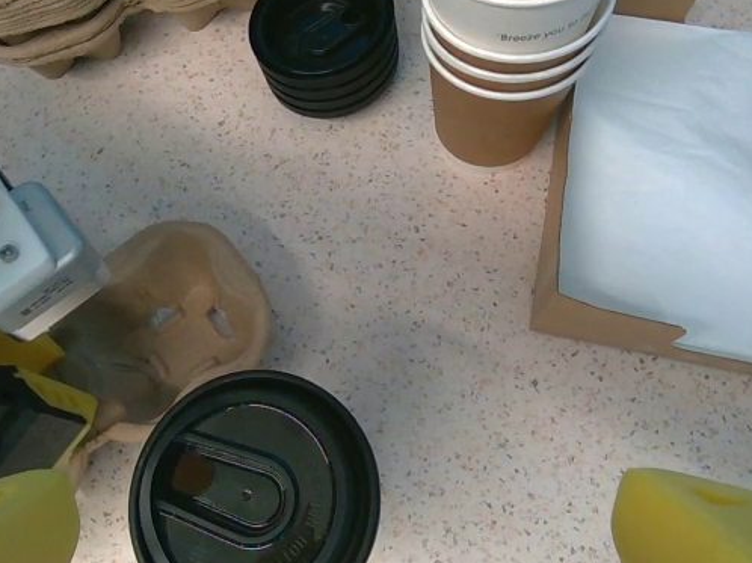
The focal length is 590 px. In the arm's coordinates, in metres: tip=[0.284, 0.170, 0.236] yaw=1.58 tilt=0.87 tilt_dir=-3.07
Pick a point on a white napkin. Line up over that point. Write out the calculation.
White napkin: pixel (689, 227)
Going straight down, the gripper lands at: (369, 518)
Gap right in the picture ≈ 0.173 m
Gap up in the picture ≈ 0.143 m
Picture right, in the arm's axes = (cos(yaw), sin(yaw)) = (cos(1.58), sin(1.58)) = (-0.009, 1.000)
Picture up, in the arm's axes = (-sin(yaw), cos(yaw)) = (-1.000, -0.009)
Move = gap right × picture right + gap up × picture up = 0.173 × (-0.009, 1.000) + 0.143 × (-1.000, -0.009) = (-0.145, 0.172) m
New position = tip + move = (0.284, 0.170) + (-0.145, 0.172) = (0.139, 0.342) m
Distance to move = √((-0.145)² + 0.172²) = 0.225 m
Lined up before the move (within 0.02 m)? 0.225 ≥ 0.02, so no
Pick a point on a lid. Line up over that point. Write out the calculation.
Lid: pixel (323, 17)
Going straight down, the gripper lands at: (369, 518)
Gap right in the picture ≈ -0.021 m
Gap up in the picture ≈ 0.300 m
Picture right, in the arm's axes = (cos(yaw), sin(yaw)) = (cos(1.58), sin(1.58)) = (-0.009, 1.000)
Picture up, in the arm's axes = (-sin(yaw), cos(yaw)) = (-1.000, -0.009)
Move = gap right × picture right + gap up × picture up = -0.021 × (-0.009, 1.000) + 0.300 × (-1.000, -0.009) = (-0.300, -0.024) m
New position = tip + move = (0.284, 0.170) + (-0.300, -0.024) = (-0.016, 0.146) m
Distance to move = √((-0.300)² + (-0.024)²) = 0.301 m
Lined up before the move (within 0.02 m)? 0.301 ≥ 0.02, so no
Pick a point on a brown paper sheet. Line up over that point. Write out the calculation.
Brown paper sheet: pixel (559, 314)
Going straight down, the gripper lands at: (369, 518)
Gap right in the picture ≈ 0.096 m
Gap up in the picture ≈ 0.095 m
Picture right, in the arm's axes = (cos(yaw), sin(yaw)) = (cos(1.58), sin(1.58)) = (-0.009, 1.000)
Picture up, in the arm's axes = (-sin(yaw), cos(yaw)) = (-1.000, -0.009)
Move = gap right × picture right + gap up × picture up = 0.096 × (-0.009, 1.000) + 0.095 × (-1.000, -0.009) = (-0.096, 0.095) m
New position = tip + move = (0.284, 0.170) + (-0.096, 0.095) = (0.188, 0.265) m
Distance to move = √((-0.096)² + 0.095²) = 0.135 m
Lined up before the move (within 0.02 m)? 0.135 ≥ 0.02, so no
